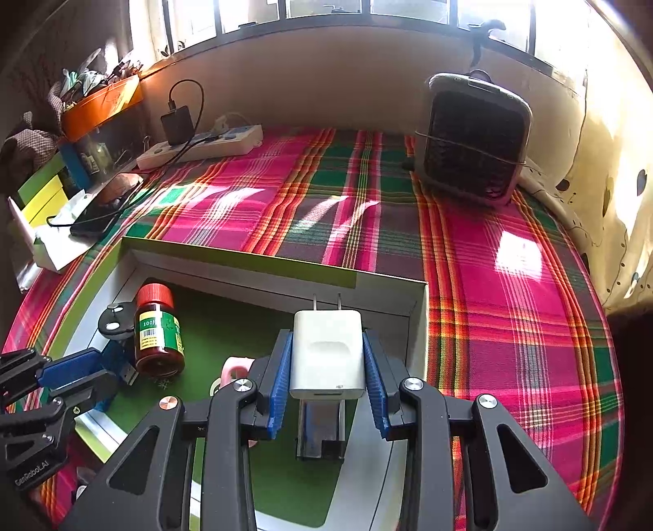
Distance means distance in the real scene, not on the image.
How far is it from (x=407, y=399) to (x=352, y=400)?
5.4 cm

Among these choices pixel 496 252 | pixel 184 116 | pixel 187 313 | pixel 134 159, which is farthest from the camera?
pixel 134 159

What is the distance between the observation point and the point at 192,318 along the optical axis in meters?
0.16

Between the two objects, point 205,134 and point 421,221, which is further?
point 205,134

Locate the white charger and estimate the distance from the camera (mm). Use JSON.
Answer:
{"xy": [329, 353], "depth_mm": 107}

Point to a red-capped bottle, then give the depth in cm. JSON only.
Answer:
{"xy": [157, 331], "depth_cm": 11.6}

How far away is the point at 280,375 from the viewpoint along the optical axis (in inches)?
3.45

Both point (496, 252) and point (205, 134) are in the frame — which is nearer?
point (496, 252)

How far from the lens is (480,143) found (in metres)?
0.18

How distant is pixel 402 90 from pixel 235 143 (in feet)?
0.91

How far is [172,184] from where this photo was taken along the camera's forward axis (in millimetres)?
295

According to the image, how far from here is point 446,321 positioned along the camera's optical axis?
0.488ft

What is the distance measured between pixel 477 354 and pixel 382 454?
0.09 m

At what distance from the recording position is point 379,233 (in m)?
0.21

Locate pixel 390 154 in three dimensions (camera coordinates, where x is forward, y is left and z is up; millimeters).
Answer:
(313, -91, 166)

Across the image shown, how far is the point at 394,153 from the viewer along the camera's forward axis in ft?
1.03

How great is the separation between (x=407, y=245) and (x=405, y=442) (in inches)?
5.76

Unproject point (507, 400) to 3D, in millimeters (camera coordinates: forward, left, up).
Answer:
(109, -112, -77)

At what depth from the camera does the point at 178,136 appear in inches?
13.45
